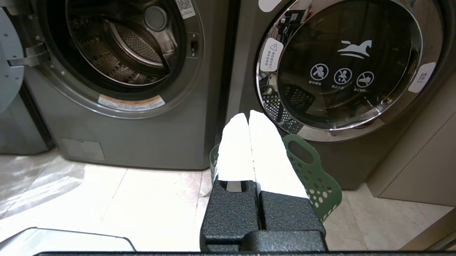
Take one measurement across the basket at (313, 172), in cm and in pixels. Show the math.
True size ≈ 26.1 cm
Opposite edges: (295, 135), (333, 210)
Size in pixels = sqrt((333 - 295)^2 + (210 - 135)^2) = 84 px
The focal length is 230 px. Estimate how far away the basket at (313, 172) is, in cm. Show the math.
Depth = focal length * true size / size in pixels = 230 * 26.1 / 84 = 71.5 cm
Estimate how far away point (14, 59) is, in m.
0.68
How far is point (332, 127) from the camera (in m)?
0.83
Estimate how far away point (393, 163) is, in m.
0.98
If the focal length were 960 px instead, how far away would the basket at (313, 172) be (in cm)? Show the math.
Depth = focal length * true size / size in pixels = 960 * 26.1 / 84 = 298.3 cm
